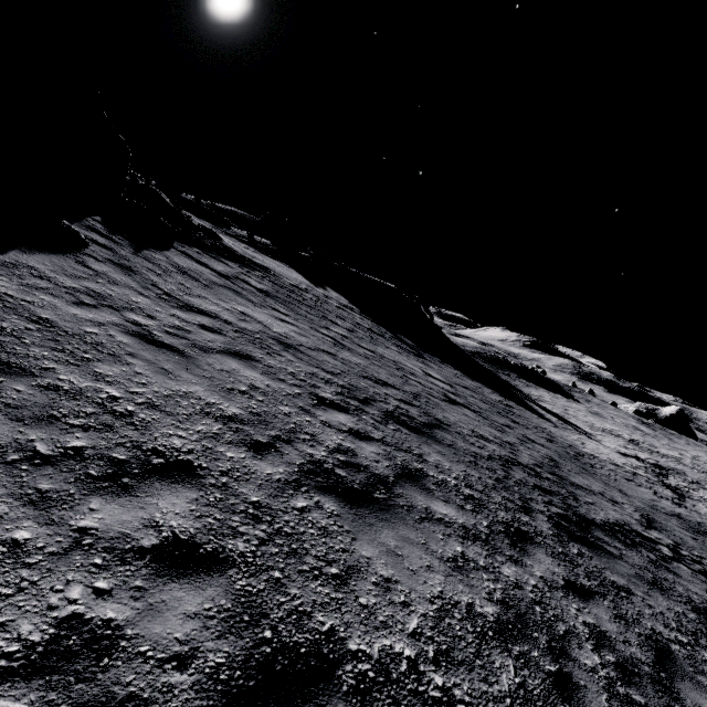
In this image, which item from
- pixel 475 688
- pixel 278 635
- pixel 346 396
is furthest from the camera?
pixel 346 396

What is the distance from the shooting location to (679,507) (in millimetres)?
16297

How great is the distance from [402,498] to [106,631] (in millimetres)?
3951

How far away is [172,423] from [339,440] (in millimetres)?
2751

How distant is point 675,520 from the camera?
44.4 feet

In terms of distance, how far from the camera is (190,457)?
12.9ft

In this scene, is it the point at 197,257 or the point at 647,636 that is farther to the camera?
the point at 197,257

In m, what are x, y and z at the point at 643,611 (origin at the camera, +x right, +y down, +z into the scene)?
(4.82, 4.29, 5.88)

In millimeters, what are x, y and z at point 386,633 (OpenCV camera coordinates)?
(289, 2480, 3131)

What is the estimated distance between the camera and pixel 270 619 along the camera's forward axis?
2746 millimetres

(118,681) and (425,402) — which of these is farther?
(425,402)

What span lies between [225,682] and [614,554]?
8.68m

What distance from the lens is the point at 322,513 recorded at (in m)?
4.18

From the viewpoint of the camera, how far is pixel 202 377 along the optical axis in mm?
5770

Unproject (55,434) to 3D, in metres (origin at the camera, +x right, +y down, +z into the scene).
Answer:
(-2.81, 0.77, 3.33)

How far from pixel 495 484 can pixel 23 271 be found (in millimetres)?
10009

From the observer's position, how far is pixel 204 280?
38.1ft

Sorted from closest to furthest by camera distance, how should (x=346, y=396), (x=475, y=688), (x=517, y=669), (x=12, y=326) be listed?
(x=475, y=688) → (x=517, y=669) → (x=12, y=326) → (x=346, y=396)

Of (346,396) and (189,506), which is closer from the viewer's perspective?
(189,506)

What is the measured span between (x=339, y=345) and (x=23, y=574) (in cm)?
1126

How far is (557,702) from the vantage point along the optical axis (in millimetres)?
3365

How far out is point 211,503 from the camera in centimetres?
350

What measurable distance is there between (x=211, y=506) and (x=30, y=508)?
136 cm
